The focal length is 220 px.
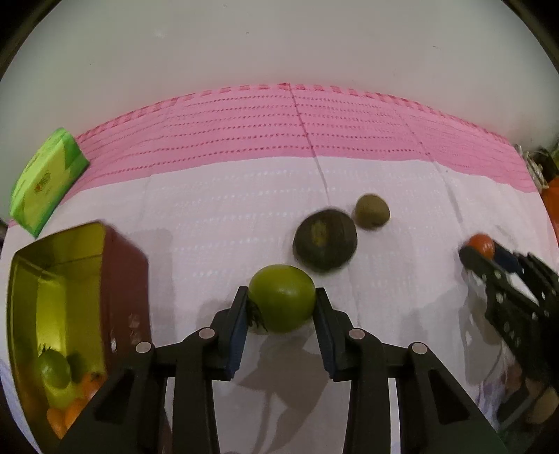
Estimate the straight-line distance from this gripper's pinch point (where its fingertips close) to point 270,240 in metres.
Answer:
0.037

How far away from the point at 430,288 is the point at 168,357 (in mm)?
173

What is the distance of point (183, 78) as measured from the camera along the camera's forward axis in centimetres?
21.2

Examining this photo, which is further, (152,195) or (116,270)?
(152,195)

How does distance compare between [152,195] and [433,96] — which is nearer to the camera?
[152,195]

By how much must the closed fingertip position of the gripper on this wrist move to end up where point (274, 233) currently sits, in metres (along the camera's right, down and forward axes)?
(-0.004, -0.036, 0.020)

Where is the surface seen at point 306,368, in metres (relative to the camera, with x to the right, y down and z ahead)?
(0.016, 0.080, 0.112)

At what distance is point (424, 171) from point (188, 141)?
0.250 metres

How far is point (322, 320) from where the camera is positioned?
0.087 metres

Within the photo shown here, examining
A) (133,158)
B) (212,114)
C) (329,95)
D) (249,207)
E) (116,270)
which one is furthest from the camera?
(329,95)

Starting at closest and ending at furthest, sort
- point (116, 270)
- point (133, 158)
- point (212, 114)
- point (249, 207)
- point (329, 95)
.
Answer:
point (116, 270) → point (249, 207) → point (133, 158) → point (212, 114) → point (329, 95)

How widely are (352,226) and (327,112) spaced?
16.4 cm

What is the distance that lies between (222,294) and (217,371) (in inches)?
2.84

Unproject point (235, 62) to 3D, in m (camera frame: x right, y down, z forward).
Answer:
(-0.058, -0.226, 0.208)

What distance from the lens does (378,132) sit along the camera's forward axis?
207mm

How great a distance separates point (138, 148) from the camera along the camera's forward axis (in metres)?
0.190

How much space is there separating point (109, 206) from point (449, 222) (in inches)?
12.85

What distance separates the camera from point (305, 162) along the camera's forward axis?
18.0cm

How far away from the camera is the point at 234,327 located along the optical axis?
0.258ft

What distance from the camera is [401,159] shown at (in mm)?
190

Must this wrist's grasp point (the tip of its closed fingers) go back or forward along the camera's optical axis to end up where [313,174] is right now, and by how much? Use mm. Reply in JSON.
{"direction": "forward", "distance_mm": 44}

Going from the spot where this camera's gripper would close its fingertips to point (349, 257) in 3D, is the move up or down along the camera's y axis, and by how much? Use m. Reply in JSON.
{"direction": "up", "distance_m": 0.022}

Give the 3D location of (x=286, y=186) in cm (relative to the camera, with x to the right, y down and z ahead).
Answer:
(0.5, -4.0, 16.8)

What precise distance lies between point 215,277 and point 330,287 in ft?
0.249

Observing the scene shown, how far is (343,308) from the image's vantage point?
129 mm

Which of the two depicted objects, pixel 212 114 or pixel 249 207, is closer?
pixel 249 207

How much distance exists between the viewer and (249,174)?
0.173m
